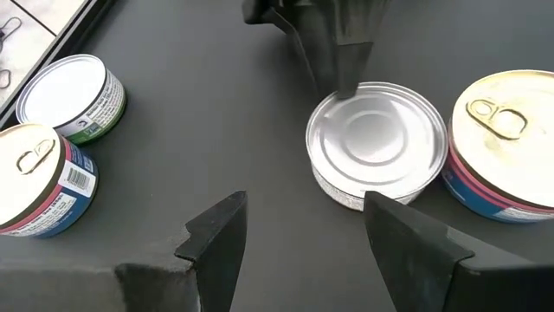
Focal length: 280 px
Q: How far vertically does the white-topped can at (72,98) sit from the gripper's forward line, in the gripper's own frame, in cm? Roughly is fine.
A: 2 centimeters up
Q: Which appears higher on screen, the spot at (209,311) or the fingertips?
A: the fingertips
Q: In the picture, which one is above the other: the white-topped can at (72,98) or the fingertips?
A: the white-topped can at (72,98)
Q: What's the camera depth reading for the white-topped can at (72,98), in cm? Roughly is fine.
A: ~25 centimeters
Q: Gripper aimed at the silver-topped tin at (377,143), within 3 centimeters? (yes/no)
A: no
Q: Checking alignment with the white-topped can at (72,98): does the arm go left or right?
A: left
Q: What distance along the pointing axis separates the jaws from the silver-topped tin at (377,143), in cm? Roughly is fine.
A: ~7 centimeters
